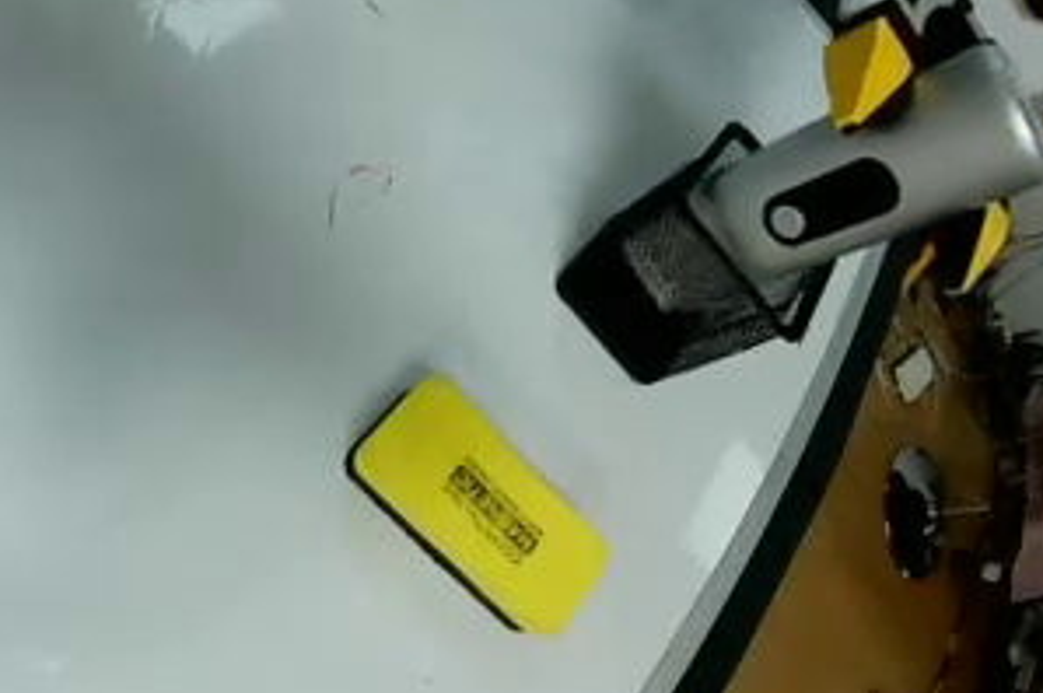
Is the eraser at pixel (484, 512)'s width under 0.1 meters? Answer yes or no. yes
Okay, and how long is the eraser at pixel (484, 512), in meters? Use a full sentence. End to end, the eraser at pixel (484, 512) spans about 0.114 meters.
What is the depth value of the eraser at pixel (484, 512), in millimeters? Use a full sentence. From the lens, the eraser at pixel (484, 512) is about 283 millimeters away.
